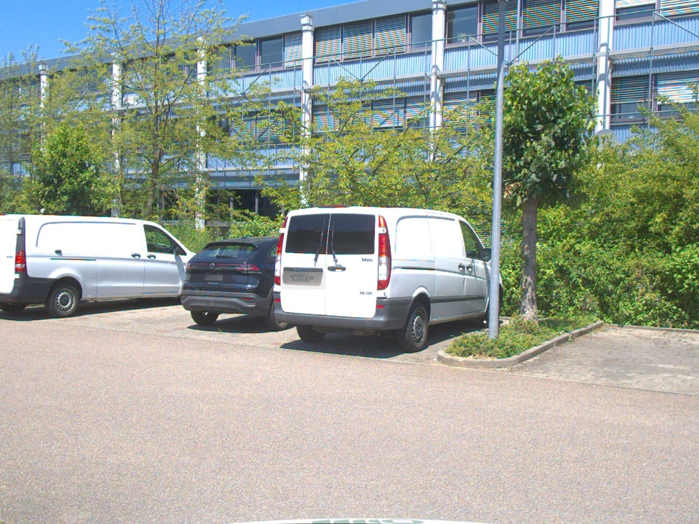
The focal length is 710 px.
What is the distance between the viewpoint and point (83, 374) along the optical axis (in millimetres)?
8051

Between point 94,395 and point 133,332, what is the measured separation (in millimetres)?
4653

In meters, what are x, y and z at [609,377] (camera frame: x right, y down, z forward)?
(2.86, 1.21, 7.84)

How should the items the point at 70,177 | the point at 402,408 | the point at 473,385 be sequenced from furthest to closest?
the point at 70,177 > the point at 473,385 > the point at 402,408

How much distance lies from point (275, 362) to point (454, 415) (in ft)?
10.4

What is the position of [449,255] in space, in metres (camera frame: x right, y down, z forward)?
(1.48, -0.09, 10.43)

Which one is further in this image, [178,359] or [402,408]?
[178,359]

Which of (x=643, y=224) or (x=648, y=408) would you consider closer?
(x=648, y=408)

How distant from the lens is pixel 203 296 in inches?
449

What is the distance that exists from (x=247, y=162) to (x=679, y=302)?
22350 mm

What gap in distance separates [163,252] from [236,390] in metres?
8.75

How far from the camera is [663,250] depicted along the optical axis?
43.8 ft

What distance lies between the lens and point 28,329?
38.4 ft

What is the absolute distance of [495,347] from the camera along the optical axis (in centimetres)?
863

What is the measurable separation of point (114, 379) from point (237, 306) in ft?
11.3

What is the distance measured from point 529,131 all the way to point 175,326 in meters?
6.59

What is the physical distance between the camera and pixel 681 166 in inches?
518

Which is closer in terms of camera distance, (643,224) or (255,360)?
(255,360)

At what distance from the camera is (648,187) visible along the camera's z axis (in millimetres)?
13068

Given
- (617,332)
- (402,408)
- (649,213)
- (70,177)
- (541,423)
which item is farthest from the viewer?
(70,177)

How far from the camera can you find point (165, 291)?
15.5 metres

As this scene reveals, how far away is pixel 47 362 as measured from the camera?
28.6 feet

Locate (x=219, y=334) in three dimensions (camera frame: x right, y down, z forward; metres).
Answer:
(-2.09, 1.10, 11.23)
